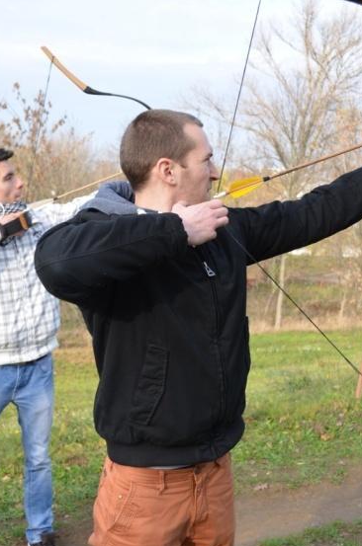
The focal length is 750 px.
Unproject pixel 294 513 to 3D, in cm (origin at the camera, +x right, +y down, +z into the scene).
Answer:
(65, 138, 425)

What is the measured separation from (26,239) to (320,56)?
11.5 metres

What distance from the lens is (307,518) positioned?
418cm

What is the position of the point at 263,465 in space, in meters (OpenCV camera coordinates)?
(0.56, 1.30, 5.03)

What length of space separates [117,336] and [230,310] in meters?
0.34

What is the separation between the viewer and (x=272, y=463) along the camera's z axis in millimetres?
5043

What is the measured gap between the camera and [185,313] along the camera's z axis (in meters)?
2.08

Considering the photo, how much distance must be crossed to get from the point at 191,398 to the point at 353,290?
1824 cm

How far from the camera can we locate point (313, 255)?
22.3 meters

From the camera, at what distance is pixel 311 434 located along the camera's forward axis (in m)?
5.58

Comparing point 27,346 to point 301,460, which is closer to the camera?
point 27,346

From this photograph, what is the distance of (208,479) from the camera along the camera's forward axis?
84.6 inches

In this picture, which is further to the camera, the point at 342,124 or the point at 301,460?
the point at 342,124

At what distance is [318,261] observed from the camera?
73.8 feet

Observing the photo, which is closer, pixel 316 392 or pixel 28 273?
pixel 28 273

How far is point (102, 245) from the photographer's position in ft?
6.32

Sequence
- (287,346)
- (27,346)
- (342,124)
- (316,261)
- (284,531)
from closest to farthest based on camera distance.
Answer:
(27,346)
(284,531)
(287,346)
(342,124)
(316,261)

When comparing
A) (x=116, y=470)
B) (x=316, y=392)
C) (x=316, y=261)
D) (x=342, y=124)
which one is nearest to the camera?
(x=116, y=470)

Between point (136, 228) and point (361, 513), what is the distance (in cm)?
294

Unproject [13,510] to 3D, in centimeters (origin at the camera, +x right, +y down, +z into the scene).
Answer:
(-95, 136, 420)

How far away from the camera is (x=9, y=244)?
11.3ft

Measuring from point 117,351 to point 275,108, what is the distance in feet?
60.8

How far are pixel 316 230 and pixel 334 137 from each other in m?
16.4
